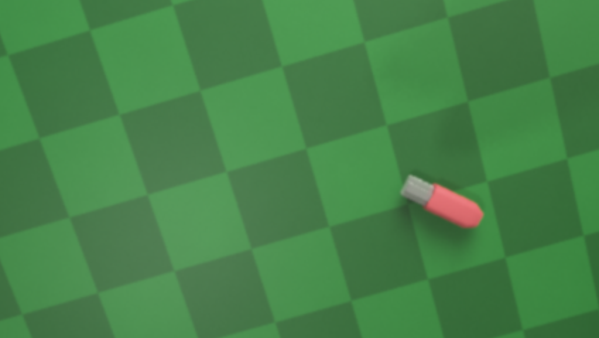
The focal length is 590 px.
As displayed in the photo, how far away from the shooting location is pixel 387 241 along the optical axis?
1.125 feet

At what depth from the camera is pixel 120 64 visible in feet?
1.091

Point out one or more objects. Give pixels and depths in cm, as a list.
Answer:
- plug (442, 202): 32.5 cm

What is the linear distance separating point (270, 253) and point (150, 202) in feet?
0.246

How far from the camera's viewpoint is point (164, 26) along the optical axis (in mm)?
329

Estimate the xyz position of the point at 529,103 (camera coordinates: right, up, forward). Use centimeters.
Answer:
(12.9, 3.6, 33.0)

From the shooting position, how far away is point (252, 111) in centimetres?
33.4

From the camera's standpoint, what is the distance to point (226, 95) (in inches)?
13.13

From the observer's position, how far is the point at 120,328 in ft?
1.161

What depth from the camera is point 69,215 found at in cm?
34.5

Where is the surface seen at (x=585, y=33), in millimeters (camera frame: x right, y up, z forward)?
(158, 75, 324)

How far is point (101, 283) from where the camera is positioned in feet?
1.149
